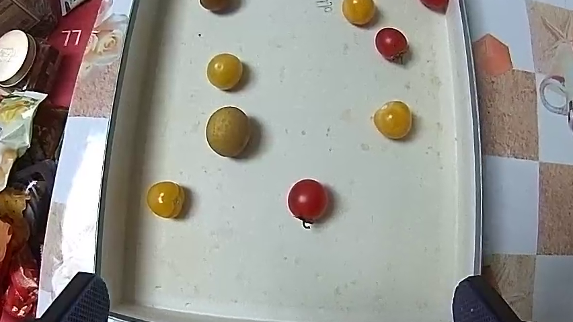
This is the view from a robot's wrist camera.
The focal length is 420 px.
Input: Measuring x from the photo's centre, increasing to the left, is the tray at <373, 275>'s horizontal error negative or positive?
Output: negative
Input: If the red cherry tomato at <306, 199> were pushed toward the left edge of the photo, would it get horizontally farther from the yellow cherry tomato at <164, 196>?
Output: no
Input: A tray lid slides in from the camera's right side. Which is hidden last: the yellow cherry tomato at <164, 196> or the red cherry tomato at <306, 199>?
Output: the yellow cherry tomato
